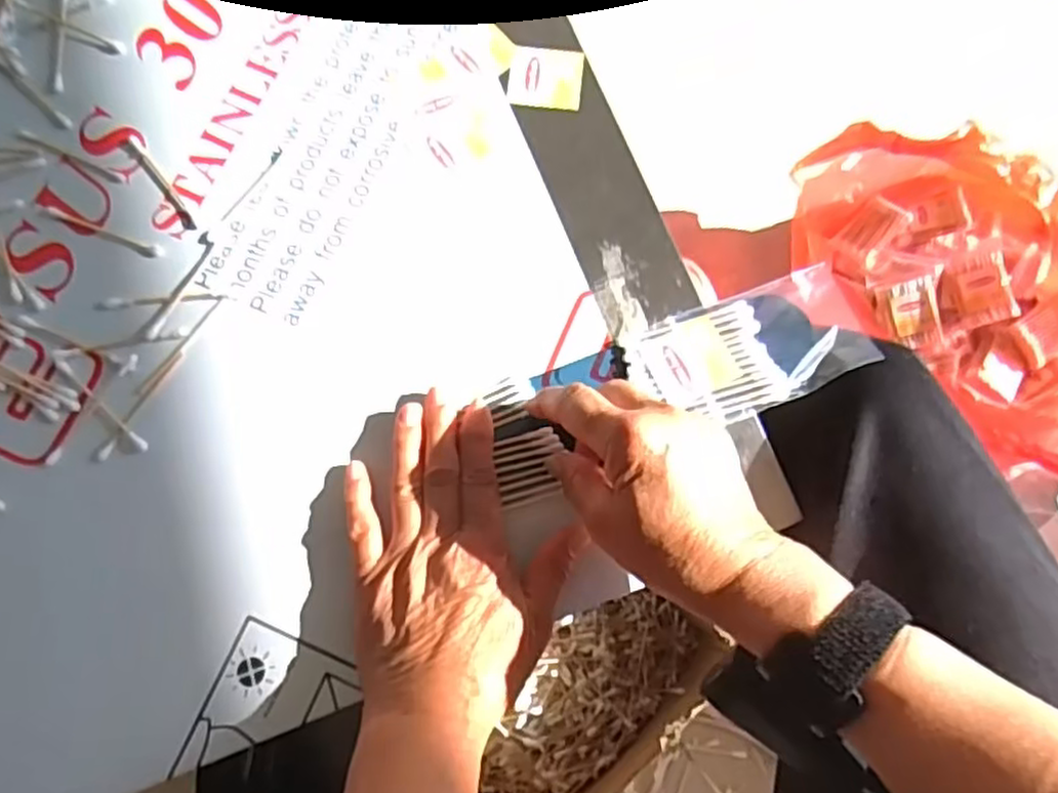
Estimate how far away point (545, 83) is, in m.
0.445
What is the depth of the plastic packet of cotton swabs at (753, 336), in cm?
40.3
